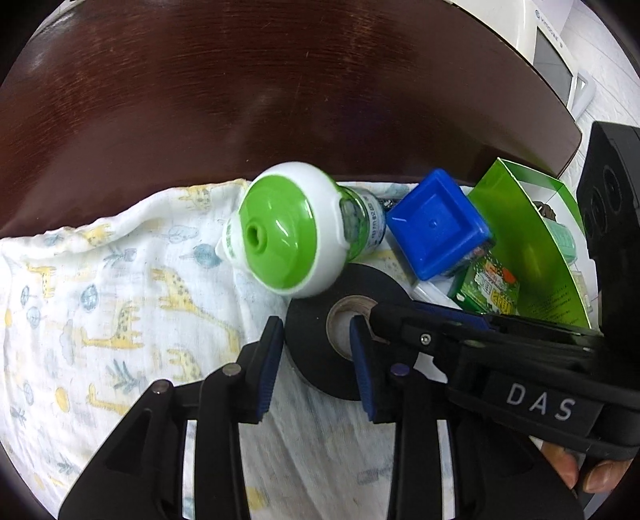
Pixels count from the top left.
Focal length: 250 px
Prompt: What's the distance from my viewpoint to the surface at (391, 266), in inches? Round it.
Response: Roughly 6 in from the viewpoint.

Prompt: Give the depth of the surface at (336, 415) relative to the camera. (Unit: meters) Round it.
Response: It's about 0.11 m away.

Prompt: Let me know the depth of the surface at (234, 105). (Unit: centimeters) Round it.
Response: Estimated at 10 cm.

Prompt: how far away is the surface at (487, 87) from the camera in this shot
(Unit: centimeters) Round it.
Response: I'd estimate 11 cm.

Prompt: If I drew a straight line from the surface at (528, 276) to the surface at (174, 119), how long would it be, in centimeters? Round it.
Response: My estimate is 28 cm.

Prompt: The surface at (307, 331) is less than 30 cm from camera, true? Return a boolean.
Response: True

